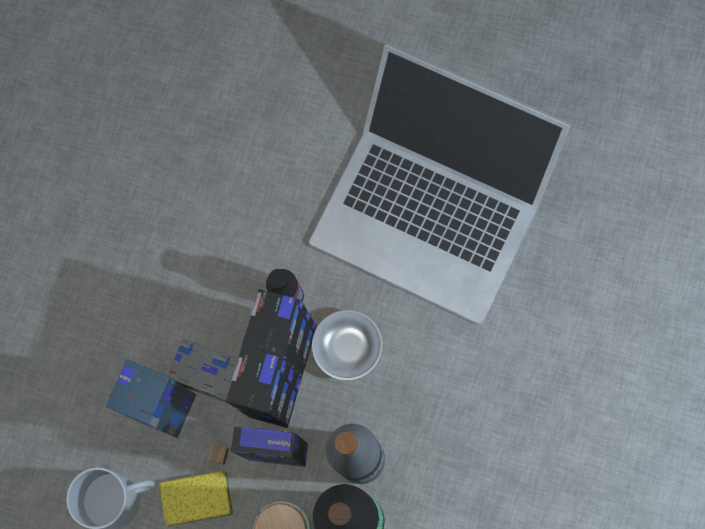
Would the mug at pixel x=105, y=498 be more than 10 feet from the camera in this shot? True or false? false
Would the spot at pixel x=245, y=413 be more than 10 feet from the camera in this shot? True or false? false
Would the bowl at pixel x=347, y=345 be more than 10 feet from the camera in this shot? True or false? false
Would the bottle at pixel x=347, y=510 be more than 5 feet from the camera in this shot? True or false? true
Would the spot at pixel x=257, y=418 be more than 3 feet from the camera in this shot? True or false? true
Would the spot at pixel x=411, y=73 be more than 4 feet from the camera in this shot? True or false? true
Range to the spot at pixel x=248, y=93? around 7.8 feet
